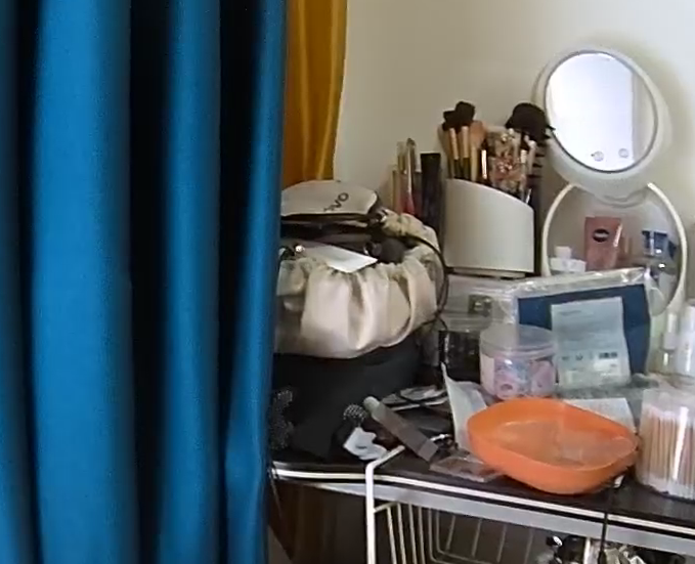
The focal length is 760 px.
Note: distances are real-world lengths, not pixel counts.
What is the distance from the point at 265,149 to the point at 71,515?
38.1 cm

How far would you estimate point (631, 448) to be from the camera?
2.070ft

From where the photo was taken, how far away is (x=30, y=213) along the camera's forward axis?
1.953ft

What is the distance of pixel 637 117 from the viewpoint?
3.253ft

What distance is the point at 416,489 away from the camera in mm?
673

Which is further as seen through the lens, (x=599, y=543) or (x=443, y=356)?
(x=443, y=356)

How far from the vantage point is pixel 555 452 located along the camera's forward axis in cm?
62.0

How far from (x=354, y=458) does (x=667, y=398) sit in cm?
29.6

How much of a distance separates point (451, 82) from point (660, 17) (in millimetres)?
355

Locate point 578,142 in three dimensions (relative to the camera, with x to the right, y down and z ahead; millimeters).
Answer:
(320, -199, 1007)

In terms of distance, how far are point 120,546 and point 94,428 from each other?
124 mm

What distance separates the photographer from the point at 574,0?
1101mm

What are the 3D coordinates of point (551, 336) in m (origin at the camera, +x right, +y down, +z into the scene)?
(0.231, 0.051, 0.844)

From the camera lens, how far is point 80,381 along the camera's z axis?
24.48 inches

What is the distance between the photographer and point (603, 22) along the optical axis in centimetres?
109.0

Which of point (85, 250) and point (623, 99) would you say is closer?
point (85, 250)

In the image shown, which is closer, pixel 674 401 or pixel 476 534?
pixel 674 401
